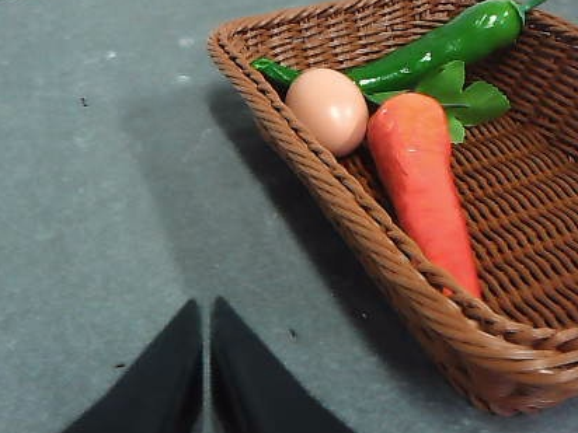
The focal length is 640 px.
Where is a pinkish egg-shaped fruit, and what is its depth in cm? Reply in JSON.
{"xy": [326, 108], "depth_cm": 34.7}
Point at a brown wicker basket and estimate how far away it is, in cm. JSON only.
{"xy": [549, 233], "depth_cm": 30.2}
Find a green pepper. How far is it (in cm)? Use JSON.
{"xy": [437, 49], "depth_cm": 39.4}
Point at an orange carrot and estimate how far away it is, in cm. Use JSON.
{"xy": [424, 177], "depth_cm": 29.2}
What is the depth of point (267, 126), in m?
0.312
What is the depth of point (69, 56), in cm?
55.6
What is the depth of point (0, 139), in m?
0.443
